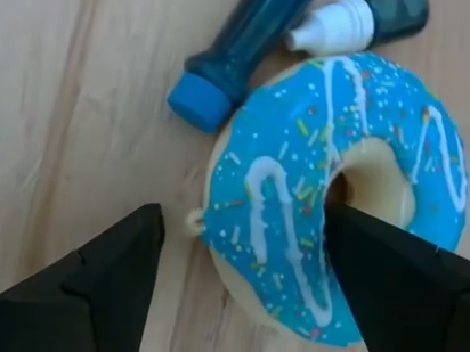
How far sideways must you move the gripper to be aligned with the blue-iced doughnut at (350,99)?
Looks like 2.4 cm to the right.
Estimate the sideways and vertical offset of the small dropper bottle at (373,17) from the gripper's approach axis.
Move the gripper 3.6 cm to the right and 5.5 cm up.
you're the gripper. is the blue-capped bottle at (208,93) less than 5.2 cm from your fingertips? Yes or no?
yes
